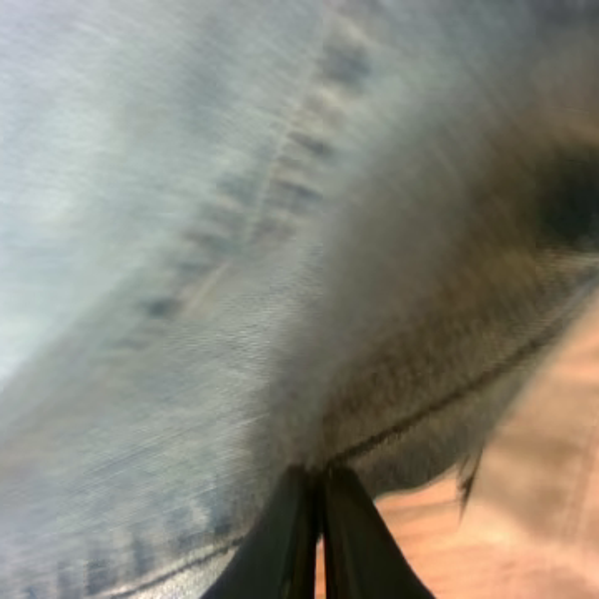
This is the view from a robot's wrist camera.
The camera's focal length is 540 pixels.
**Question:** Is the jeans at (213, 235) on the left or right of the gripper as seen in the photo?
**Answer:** left

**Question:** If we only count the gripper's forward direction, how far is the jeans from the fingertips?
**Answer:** ~8.1 centimetres

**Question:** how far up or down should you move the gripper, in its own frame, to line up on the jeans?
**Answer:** up: 2.1 centimetres

